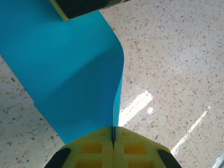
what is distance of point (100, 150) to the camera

70 millimetres

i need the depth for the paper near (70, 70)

128 millimetres

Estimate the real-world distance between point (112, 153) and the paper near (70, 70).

90 millimetres

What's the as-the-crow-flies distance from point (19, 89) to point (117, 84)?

90 millimetres

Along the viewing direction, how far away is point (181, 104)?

172 millimetres

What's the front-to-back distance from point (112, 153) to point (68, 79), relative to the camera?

67 millimetres

